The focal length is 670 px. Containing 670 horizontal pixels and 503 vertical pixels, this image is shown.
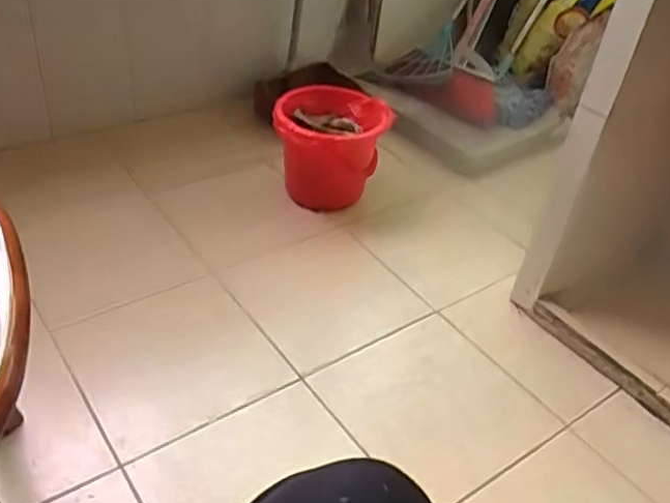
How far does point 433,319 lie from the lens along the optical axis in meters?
1.198

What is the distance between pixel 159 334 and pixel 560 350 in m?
0.721

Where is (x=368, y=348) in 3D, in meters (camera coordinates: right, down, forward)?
(0.056, 0.164, 1.128)

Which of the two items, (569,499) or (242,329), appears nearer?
(569,499)

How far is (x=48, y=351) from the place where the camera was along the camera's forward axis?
109.3 centimetres

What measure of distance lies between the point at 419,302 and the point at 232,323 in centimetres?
34.3

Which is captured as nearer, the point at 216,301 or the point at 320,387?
the point at 320,387

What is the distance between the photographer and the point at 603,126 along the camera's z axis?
1.014m

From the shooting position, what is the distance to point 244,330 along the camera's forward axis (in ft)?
3.976

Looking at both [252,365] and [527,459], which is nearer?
[527,459]

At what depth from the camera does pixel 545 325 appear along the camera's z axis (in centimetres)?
118.5

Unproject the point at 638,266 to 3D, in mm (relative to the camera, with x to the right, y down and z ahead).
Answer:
(550, 27, 1207)

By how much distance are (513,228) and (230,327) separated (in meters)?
0.651

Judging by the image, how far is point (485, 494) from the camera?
938 millimetres

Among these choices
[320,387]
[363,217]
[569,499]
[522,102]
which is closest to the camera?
[569,499]

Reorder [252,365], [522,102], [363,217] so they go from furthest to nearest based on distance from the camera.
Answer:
1. [522,102]
2. [363,217]
3. [252,365]

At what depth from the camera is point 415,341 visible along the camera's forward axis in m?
1.159

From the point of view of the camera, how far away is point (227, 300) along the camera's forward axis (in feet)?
4.003

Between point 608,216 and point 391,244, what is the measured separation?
1.347 ft

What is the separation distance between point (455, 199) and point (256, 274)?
0.484m

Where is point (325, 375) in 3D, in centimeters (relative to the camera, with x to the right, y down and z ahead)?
(-1.5, 20.1, 108.3)

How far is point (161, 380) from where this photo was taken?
3.805 feet

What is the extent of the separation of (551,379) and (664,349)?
9.14 inches
